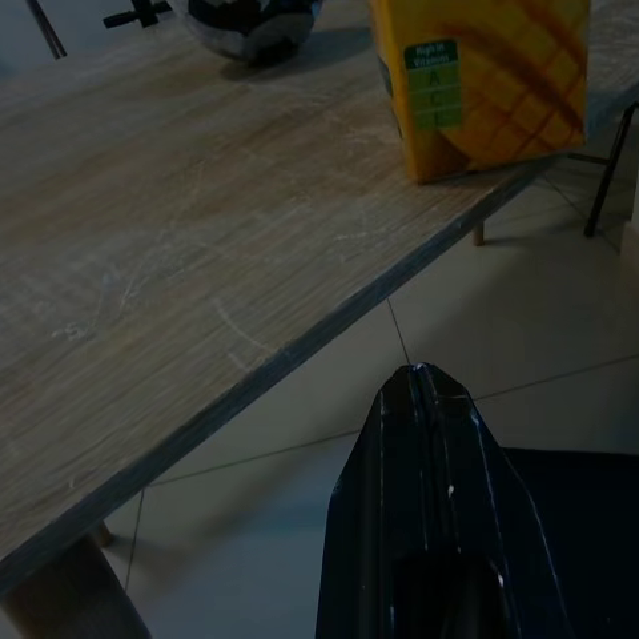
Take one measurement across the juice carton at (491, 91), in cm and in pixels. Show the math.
Physical span ≈ 7.3 cm
Edge pixels: (389, 91), (585, 91)
Span in pixels = 585 − 389 = 196 px
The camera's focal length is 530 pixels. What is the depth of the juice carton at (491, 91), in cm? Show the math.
Distance = focal length × physical span / span in pixels = 530 × 7.3 / 196 = 19.7 cm
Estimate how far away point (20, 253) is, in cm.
24.1
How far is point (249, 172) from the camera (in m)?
0.260
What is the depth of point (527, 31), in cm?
18.3
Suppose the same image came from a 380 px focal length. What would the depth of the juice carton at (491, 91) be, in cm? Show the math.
Distance = focal length × physical span / span in pixels = 380 × 7.3 / 196 = 14.2 cm
